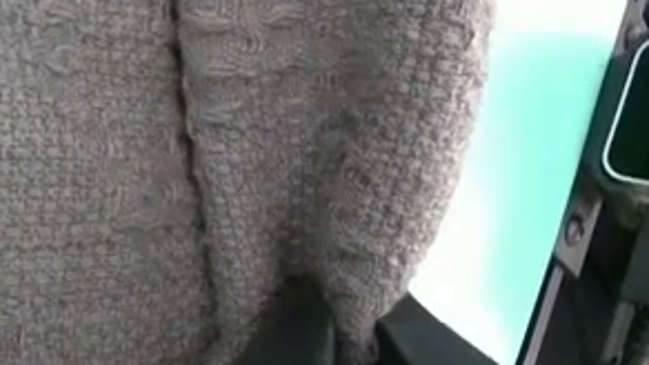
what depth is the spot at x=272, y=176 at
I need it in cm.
10.8
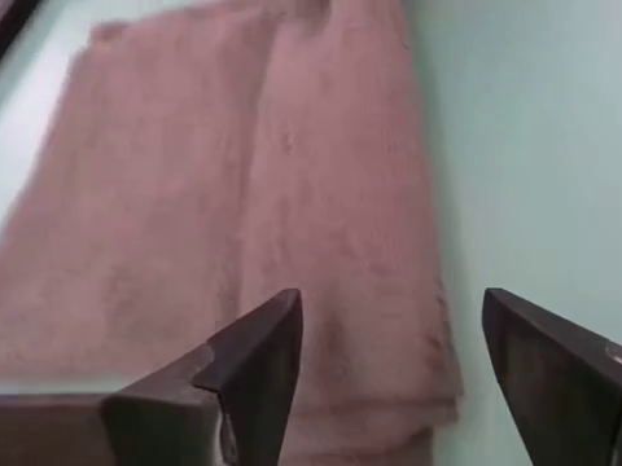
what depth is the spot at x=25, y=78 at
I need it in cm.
31.6
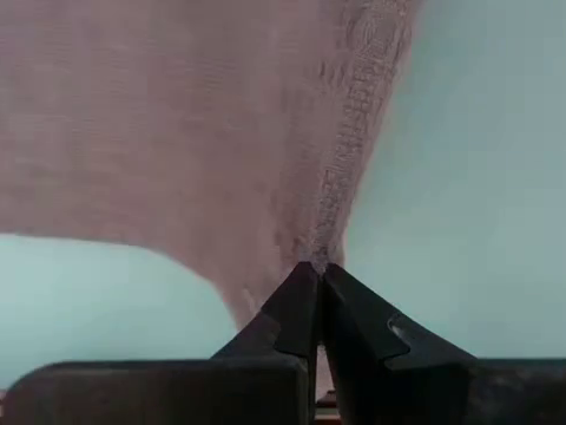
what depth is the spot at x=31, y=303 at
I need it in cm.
21.2
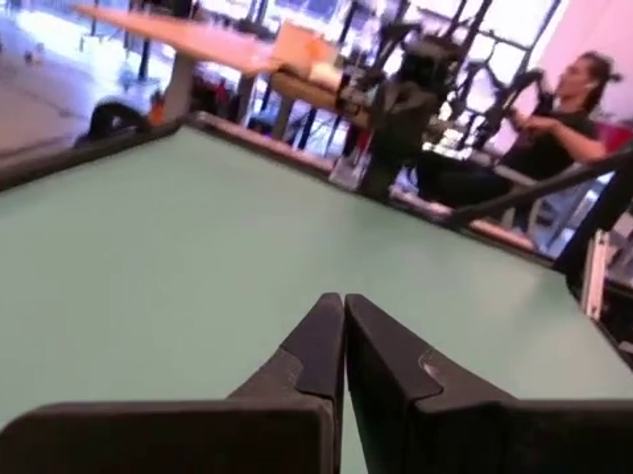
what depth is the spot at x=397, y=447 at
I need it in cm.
6.5
